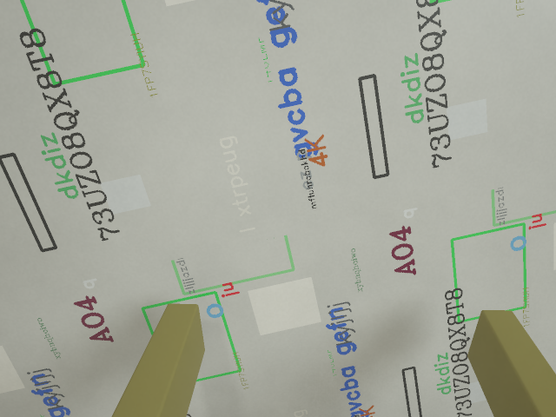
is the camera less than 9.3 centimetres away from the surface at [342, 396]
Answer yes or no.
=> No.
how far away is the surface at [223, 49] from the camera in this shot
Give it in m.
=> 0.097 metres.
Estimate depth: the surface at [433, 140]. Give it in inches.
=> 4.1 inches.
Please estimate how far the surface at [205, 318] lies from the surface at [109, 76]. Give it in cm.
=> 7.1 centimetres.
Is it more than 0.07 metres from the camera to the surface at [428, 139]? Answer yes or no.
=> Yes.
